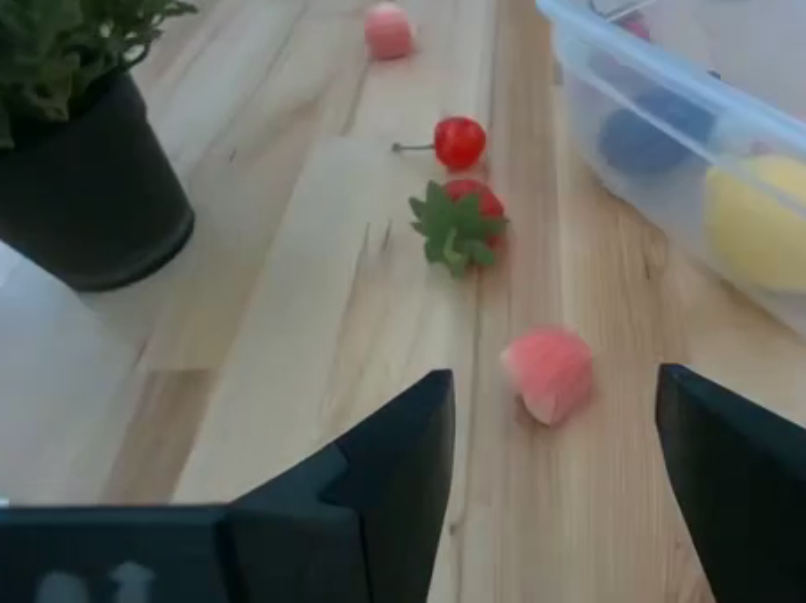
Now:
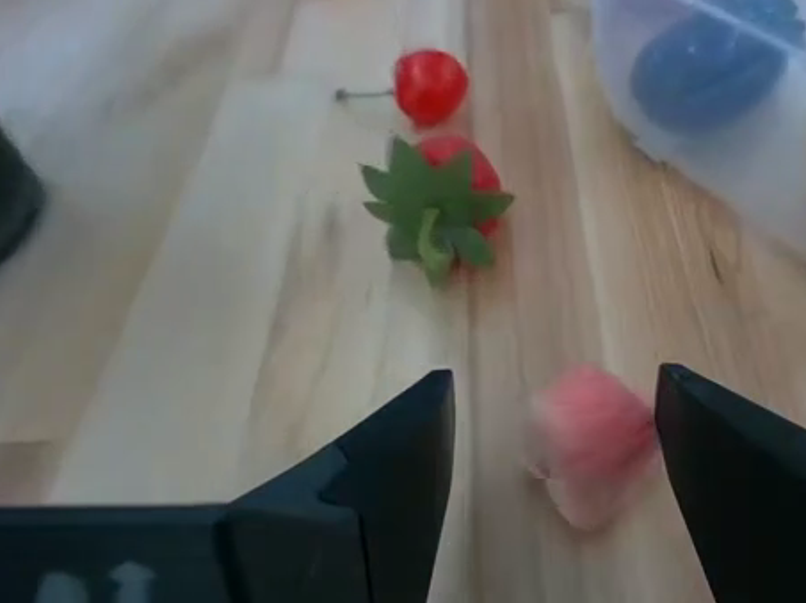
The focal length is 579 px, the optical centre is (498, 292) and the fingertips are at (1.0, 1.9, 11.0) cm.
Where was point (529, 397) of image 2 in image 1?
[512, 348]
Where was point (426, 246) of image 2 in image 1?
[450, 252]
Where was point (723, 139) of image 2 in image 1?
[660, 185]
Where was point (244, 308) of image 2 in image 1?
[328, 293]
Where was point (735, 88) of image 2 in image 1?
[663, 150]
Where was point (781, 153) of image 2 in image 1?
[687, 195]
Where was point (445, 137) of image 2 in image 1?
[464, 180]
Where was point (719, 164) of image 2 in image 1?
[656, 202]
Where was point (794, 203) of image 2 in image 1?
[699, 230]
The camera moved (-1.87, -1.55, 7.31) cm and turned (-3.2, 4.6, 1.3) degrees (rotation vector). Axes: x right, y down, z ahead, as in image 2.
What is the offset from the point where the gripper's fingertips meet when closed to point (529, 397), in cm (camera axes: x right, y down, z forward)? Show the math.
Same point in image 1: (512, 348)
Lens distortion: small
With the camera's turn undone = (512, 348) rotated by (3.2, -4.6, -1.3) degrees = (466, 316)
Shift in y = 316 - 397 = -81 px
Pixels from centre = 316 - 292 = 24 px
Depth = (focal length * move down - pixels from centre * move ahead) / shift = (579 * (-1.55) - 24 * 7.31) / (-81) = (-897.45 - 175.44) / (-81) = -1072.89 / (-81) = 13.2 cm
Right of the camera = (x - centre x) * depth / focal length = (529 - 498) * 13.2 / 579 = 0.7 cm
Down from the camera = (y - centre y) * depth / focal length = (397 - 292) * 13.2 / 579 = 2.4 cm
From the fingertips = (right, down, depth) - fingertips = (0.7, 2.4, 13.2) - (1.0, 1.9, 11.0) = (-0.3, 0.5, 2.2) cm
Between the fingers? no
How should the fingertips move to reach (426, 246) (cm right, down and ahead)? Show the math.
Same point in image 1: (450, 252)
Lens distortion: small
With the camera's turn undone = (450, 252) rotated by (3.2, -4.6, -1.3) degrees = (401, 220)
Shift in y = 220 - 246 = -26 px
Pixels from centre = 220 - 292 = -72 px
Depth = (focal length * move down - pixels from centre * move ahead) / shift = (579 * (-1.55) - (-72) * 7.31) / (-26) = (-897.45 - (-526.32)) / (-26) = -371.13 / (-26) = 14.3 cm
Right of the camera = (x - centre x) * depth / focal length = (426 - 498) * 14.3 / 579 = -1.8 cm
Down from the camera = (y - centre y) * depth / focal length = (246 - 292) * 14.3 / 579 = -1.1 cm
From the fingertips = (right, down, depth) - fingertips = (-1.8, -1.1, 14.3) - (1.0, 1.9, 11.0) = (-2.8, -3.0, 3.3) cm
Between the fingers? no
